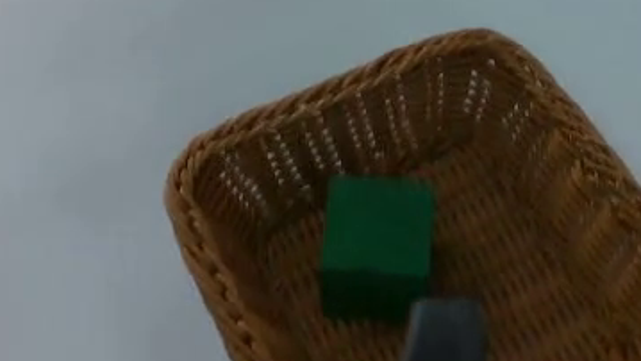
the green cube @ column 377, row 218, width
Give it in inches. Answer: Maybe 1.8 in.
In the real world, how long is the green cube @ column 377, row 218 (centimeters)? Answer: About 6.6 cm, I think.
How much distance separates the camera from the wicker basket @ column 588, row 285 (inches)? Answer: It's roughly 20.5 in from the lens.
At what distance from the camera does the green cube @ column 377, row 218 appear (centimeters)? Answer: The camera is 49.0 cm from the green cube @ column 377, row 218.
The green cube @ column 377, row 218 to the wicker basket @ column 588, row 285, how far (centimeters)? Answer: roughly 11.1 cm
